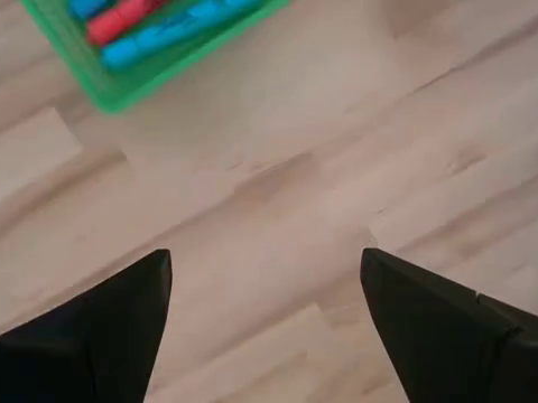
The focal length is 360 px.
> If this photo were cut into a left photo and a right photo, which one, right or left, would the red marker located at <118, 18> mostly be missing from?
1. left
2. right
2
> Which gripper side, right or left, should face away from the blue marker located at <175, 27> for a sideways push, as the camera sees it?
1. left
2. right
2
> Which half of the frame is the better place to drop a tool that must not touch the blue marker located at <175, 27>, right or left?
1. left
2. right
2
> Which edge of the image, right or left, is the gripper closer to than the red marker located at <118, 18> is?
1. left
2. right
2
